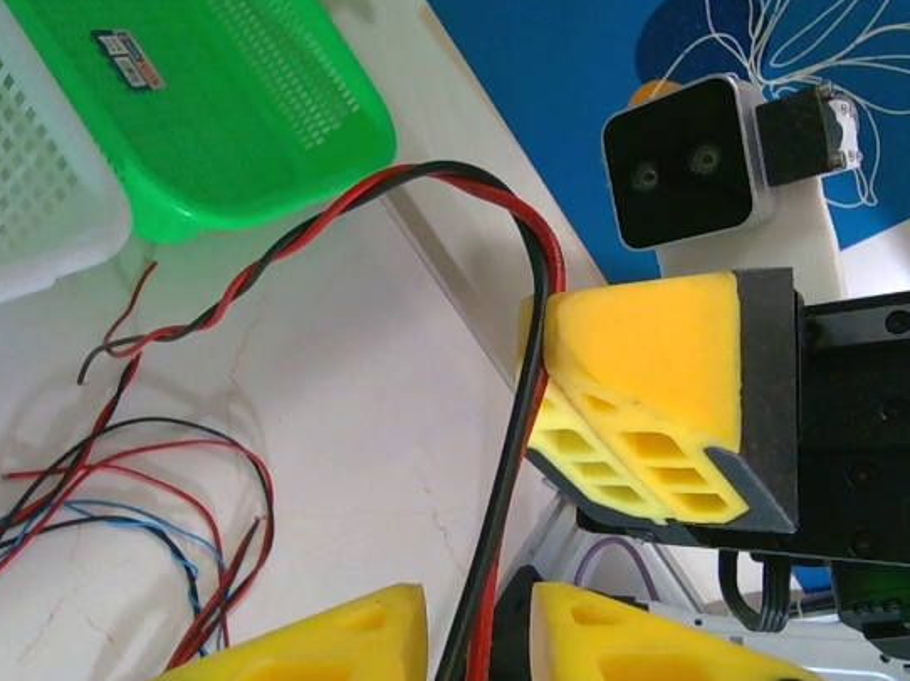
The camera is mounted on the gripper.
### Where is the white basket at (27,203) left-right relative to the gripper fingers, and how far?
left 26.0 centimeters

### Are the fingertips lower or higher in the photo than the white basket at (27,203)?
lower

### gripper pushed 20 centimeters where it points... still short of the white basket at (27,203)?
yes

